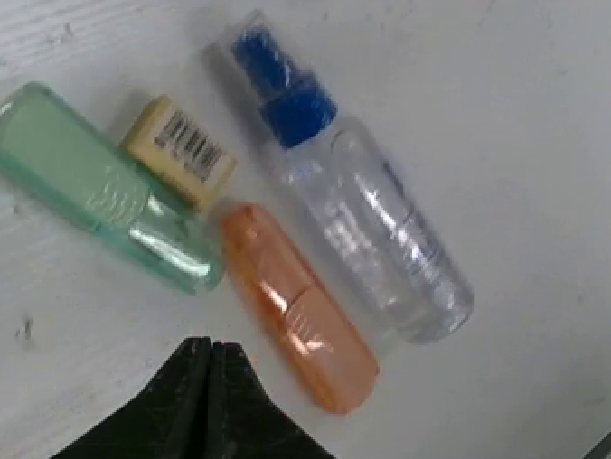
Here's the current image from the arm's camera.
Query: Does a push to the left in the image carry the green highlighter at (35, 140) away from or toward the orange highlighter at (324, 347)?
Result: away from
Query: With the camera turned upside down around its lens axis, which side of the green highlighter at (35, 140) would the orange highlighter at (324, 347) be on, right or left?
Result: left
